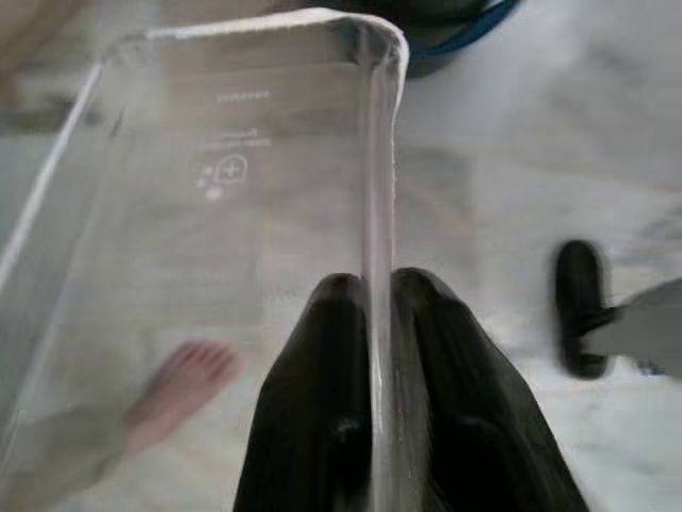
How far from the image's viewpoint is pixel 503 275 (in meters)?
0.653

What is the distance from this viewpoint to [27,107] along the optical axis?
2.732ft

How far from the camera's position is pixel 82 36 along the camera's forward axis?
0.846m

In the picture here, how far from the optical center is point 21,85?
0.842 meters

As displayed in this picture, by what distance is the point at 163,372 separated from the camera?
0.594 meters

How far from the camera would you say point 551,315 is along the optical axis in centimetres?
63.9

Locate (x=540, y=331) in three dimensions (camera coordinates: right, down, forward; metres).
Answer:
(0.298, 0.111, 0.642)

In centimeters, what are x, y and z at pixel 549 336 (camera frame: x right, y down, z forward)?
(31.0, 11.9, 63.9)

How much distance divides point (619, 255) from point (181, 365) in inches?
25.70

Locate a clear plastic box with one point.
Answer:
(229, 159)

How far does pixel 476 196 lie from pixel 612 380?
33.2cm

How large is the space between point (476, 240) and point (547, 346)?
0.187 meters

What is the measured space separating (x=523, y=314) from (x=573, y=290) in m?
0.077

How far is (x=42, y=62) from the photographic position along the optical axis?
83.9 cm

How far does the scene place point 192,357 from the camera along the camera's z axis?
1.933 feet
